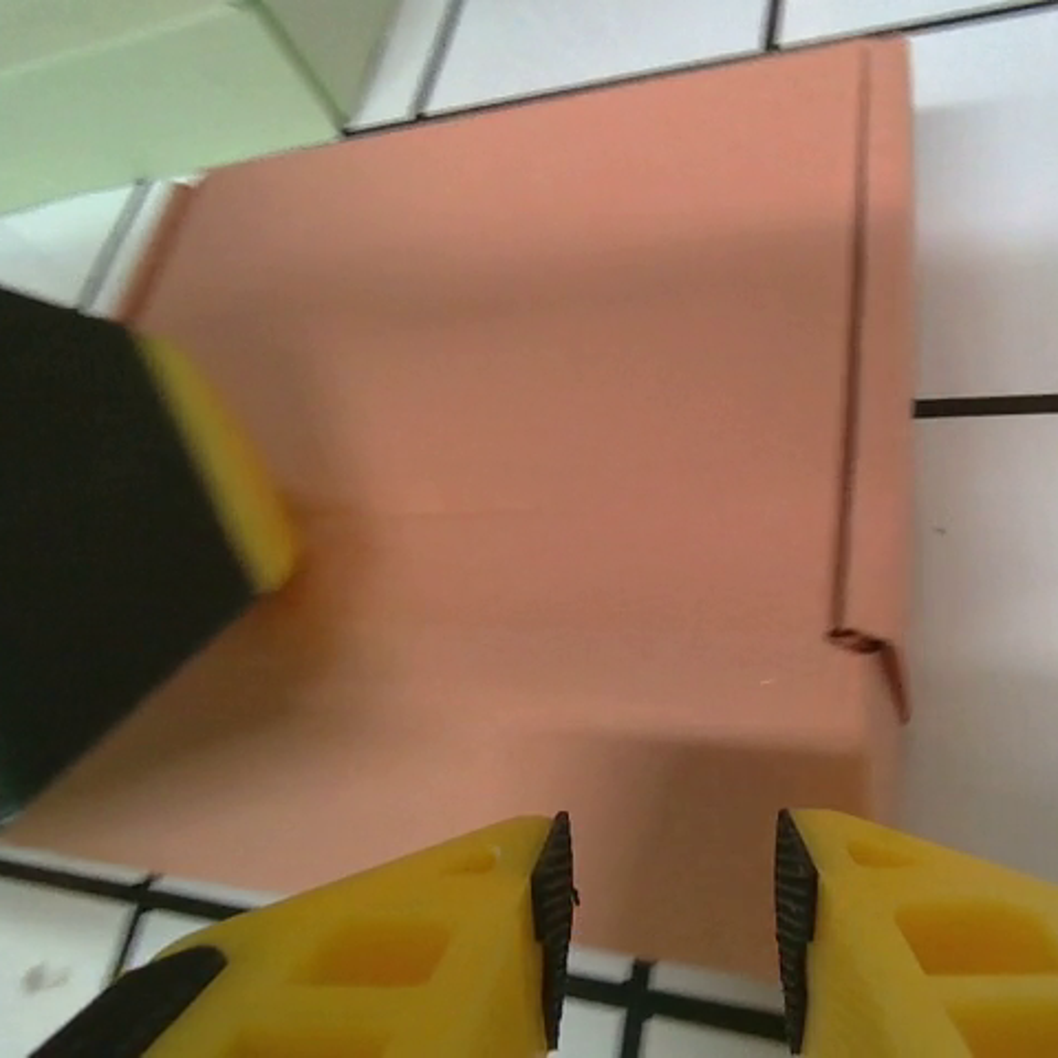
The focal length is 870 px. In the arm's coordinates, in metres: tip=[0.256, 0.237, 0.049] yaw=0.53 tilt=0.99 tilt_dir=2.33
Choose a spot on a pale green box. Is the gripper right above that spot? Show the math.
Pale green box: at (73, 93)
Where the gripper would land: (716, 877)
Error right in the image ≈ -0.174 m
Error up in the image ≈ 0.215 m
Image right, in the arm's axes = (cos(yaw), sin(yaw)) = (cos(0.53), sin(0.53)) = (0.863, 0.506)
Image up, in the arm's axes = (-sin(yaw), cos(yaw)) = (-0.506, 0.863)
Move = error right · image right + error up · image up = -0.174 · (0.863, 0.506) + 0.215 · (-0.506, 0.863) = (-0.259, 0.098) m
New position = tip + move = (0.256, 0.237) + (-0.259, 0.098) = (-0.003, 0.335) m
Length of the move = √((-0.259)² + 0.098²) = 0.277 m
Lined up (within 0.02 m)? 0.277 ≥ 0.02, so no
